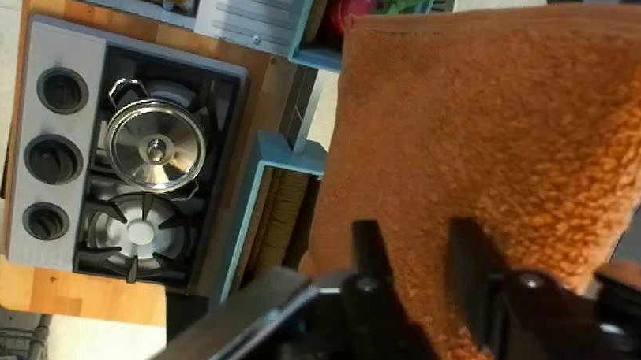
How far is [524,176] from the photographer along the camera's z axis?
5.93 inches

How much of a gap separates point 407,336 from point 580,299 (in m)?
0.042

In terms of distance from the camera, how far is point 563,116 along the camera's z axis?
0.463 feet

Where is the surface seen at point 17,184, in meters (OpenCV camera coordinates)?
(-0.317, 0.005, 0.614)

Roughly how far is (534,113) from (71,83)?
1.738 ft

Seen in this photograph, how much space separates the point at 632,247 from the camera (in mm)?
835

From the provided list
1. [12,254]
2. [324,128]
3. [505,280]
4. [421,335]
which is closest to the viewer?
[421,335]

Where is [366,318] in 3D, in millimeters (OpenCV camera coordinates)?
(9, 27, 111)

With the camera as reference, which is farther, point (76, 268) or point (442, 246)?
point (76, 268)

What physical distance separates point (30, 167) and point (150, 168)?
0.129 meters

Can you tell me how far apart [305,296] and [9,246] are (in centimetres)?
62.9

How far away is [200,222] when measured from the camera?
65.0 centimetres

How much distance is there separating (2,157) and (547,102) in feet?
4.066

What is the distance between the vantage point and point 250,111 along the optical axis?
0.624 m

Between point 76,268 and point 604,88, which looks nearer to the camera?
point 604,88

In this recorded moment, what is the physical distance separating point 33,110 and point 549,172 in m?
0.561

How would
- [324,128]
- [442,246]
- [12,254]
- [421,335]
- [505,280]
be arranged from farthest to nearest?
[12,254], [324,128], [442,246], [505,280], [421,335]

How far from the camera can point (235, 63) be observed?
0.605m

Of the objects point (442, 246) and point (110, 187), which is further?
point (110, 187)

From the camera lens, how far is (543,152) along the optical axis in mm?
146

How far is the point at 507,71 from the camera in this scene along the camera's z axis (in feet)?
0.515

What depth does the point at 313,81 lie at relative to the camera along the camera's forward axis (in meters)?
0.539

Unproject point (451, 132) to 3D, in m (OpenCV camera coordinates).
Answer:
(0.040, -0.015, 0.178)
